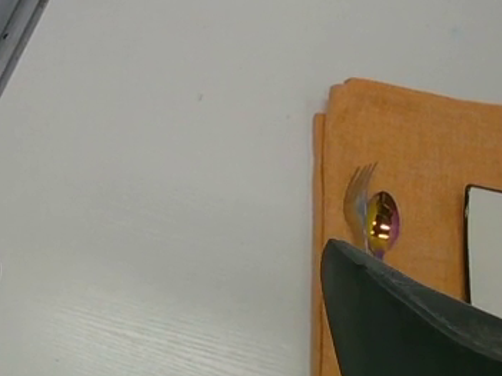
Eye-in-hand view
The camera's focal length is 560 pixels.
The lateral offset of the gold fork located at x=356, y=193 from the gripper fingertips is 167 millimeters to the right.
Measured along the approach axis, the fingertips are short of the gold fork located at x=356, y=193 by 232 millimeters.
